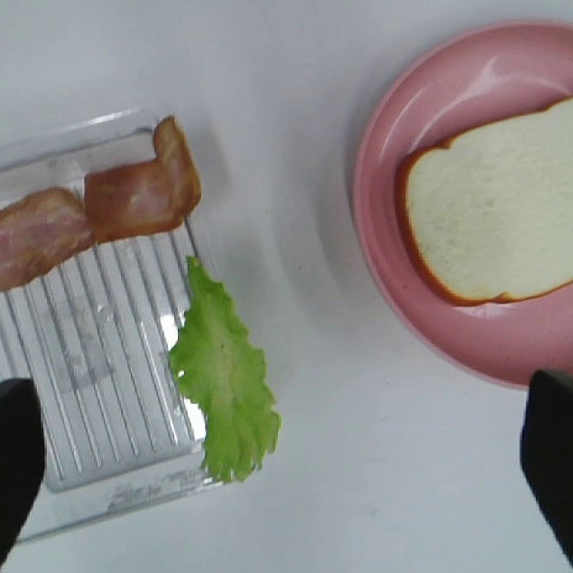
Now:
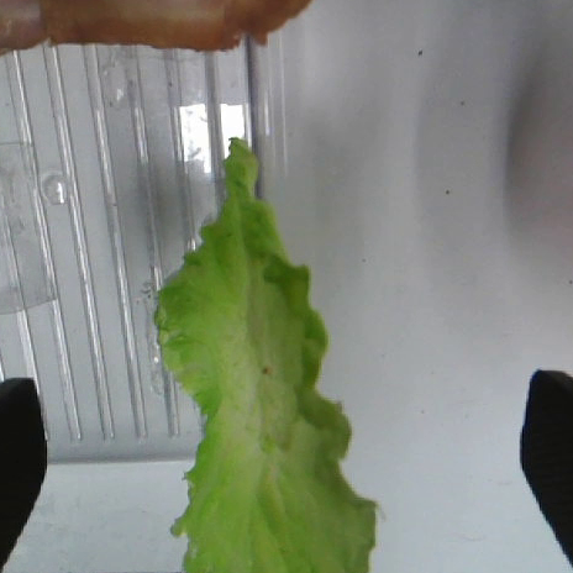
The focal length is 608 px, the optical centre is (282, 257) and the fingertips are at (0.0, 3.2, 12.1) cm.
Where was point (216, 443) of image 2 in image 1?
[212, 412]
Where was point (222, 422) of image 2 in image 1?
[215, 404]
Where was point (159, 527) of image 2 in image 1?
[193, 472]
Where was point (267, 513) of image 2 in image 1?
[238, 408]
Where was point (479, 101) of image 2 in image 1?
[300, 224]
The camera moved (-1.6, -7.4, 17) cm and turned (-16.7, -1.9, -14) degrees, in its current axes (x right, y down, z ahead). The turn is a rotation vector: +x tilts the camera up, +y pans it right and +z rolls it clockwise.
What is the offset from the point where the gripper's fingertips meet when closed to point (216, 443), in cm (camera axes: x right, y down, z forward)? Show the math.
Same point in image 1: (212, 412)
Lens distortion: small
Corrected for the turn = (212, 412) rotated by (16.7, 1.9, 14) degrees = (221, 215)
Disparity in y = 215 − 443 = -228 px
Pixels from centre = 215 − 257 = -42 px
Depth = (focal length × move down − pixels from centre × move ahead) / disparity = (608 × (-7.4) − (-42) × 17) / (-228) = (-4499.2 − (-714)) / (-228) = -3785.2 / (-228) = 16.6 cm
Right of the camera = (x − centre x) × depth / focal length = (216 − 282) × 16.6 / 608 = -1.8 cm
Down from the camera = (y − centre y) × depth / focal length = (443 − 257) × 16.6 / 608 = 5.1 cm
Offset = (right, down, depth) − fingertips = (-1.8, 5.1, 16.6) − (0.0, 3.2, 12.1) = (-1.8, 1.9, 4.5) cm
Between the fingers? no
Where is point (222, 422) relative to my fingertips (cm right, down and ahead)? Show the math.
Same point in image 1: (215, 404)
Lens distortion: small
Corrected for the turn = (215, 404) rotated by (16.7, 1.9, 14) degrees = (225, 208)
Disparity in y = 208 − 422 = -214 px
Pixels from centre = 208 − 257 = -49 px
Depth = (focal length × move down − pixels from centre × move ahead) / disparity = (608 × (-7.4) − (-49) × 17) / (-214) = (-4499.2 − (-833)) / (-214) = -3666.2 / (-214) = 17.1 cm
Right of the camera = (x − centre x) × depth / focal length = (222 − 282) × 17.1 / 608 = -1.7 cm
Down from the camera = (y − centre y) × depth / focal length = (422 − 257) × 17.1 / 608 = 4.6 cm
Offset = (right, down, depth) − fingertips = (-1.7, 4.6, 17.1) − (0.0, 3.2, 12.1) = (-1.7, 1.4, 5.0) cm
Between the fingers? no
